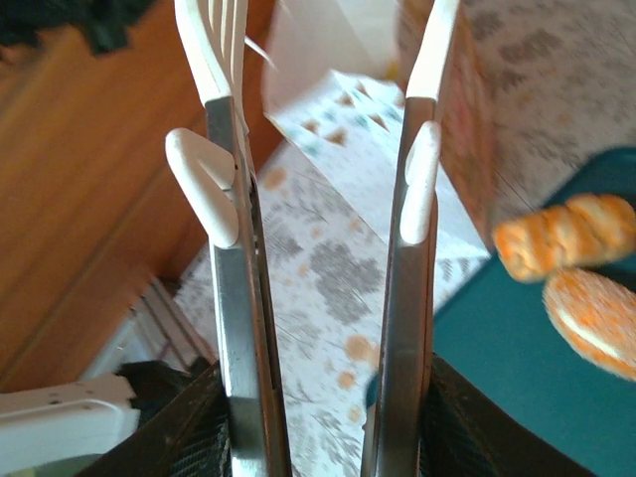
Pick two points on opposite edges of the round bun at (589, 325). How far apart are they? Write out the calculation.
True span ≈ 7.0 cm
Endpoints: (589, 272), (589, 361)
Span in pixels = 361 − 272 = 89 px
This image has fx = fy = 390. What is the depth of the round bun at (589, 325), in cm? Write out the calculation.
Depth = focal length × true span ÷ span in pixels = 390 × 7.0 ÷ 89 = 30.7 cm
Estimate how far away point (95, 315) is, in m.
0.674
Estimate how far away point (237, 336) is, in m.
0.077
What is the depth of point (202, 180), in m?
0.074
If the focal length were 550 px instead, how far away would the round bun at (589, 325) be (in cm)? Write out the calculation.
Depth = focal length × true span ÷ span in pixels = 550 × 7.0 ÷ 89 = 43.3 cm
